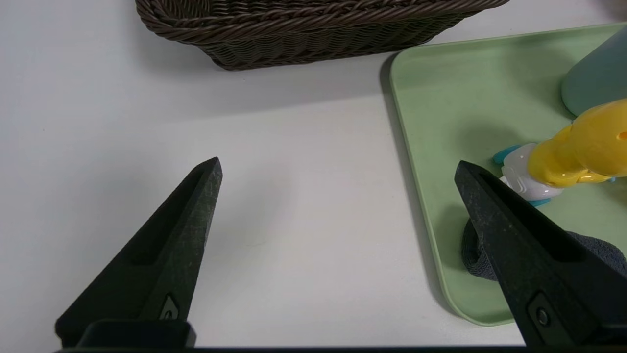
point (539, 197) z distance from camera: 0.26 m.
estimated 3D distance, point (257, 138) to point (557, 104): 0.31 m.
est. distance point (89, 220) to point (46, 15): 0.24 m.
lens-to-point (341, 134) distance: 0.31 m.
point (402, 239) camera range: 0.28 m.
nearer of point (89, 220) and point (46, 15): Point (89, 220).
point (557, 104) camera depth: 0.32 m.
measured depth of point (257, 138): 0.31 m.
